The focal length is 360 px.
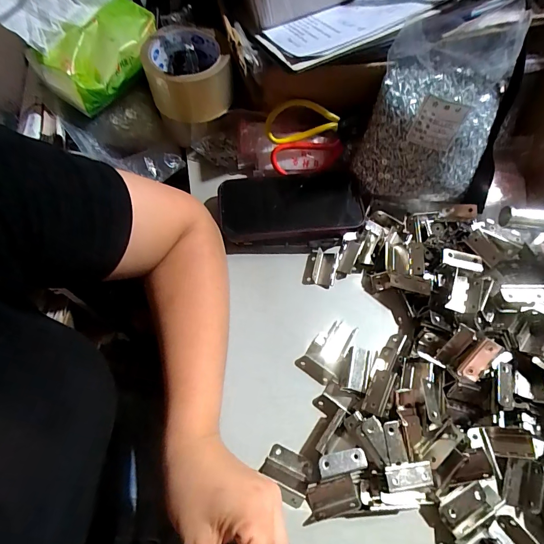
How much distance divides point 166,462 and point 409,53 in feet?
1.38

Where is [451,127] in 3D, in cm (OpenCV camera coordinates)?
(16.9, -13.6, 34.0)

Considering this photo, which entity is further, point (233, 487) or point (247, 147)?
point (247, 147)

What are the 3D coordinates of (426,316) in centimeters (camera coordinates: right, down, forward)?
(15.8, 4.5, 36.8)

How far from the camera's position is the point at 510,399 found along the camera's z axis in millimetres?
320

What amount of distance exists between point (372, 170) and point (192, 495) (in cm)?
35.4

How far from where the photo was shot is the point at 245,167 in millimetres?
445

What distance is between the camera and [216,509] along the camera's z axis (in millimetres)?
242

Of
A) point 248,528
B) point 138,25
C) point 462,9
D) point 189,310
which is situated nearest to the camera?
point 248,528

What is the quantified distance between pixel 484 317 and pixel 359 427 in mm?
159

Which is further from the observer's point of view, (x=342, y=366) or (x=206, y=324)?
(x=342, y=366)

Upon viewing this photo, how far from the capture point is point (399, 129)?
14.24 inches

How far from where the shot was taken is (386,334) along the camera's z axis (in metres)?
0.38

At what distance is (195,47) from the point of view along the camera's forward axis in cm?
41.2

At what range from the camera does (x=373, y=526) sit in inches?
12.04

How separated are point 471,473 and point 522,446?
56 millimetres

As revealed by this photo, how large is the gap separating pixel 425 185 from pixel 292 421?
0.29 metres

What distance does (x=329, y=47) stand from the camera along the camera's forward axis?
34.1 centimetres

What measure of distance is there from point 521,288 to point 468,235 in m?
0.07

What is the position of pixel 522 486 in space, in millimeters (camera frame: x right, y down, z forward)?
(222, 191, 320)

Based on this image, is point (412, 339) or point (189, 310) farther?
point (412, 339)

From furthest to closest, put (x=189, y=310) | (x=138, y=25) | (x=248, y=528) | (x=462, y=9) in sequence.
(x=138, y=25) → (x=462, y=9) → (x=189, y=310) → (x=248, y=528)

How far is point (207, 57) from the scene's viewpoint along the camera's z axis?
1.370 ft
